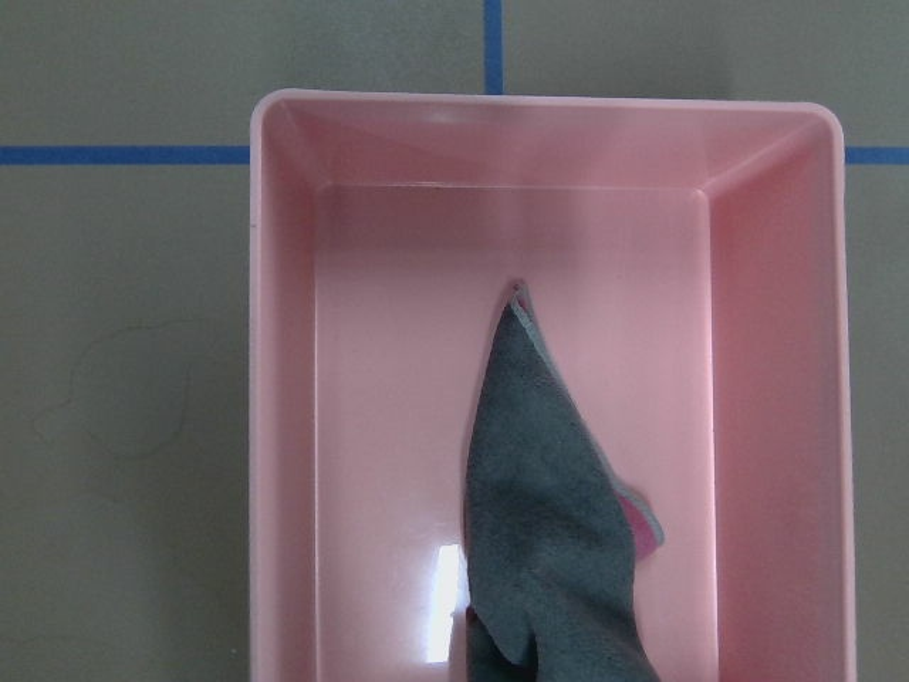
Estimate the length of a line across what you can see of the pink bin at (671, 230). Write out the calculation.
Real size ≈ 24.4 cm
Edges: (252, 386), (847, 386)
Apparent size = 847 - 252 = 595 px
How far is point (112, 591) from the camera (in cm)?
35.0
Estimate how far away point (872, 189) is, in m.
0.384
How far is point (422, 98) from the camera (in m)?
0.264
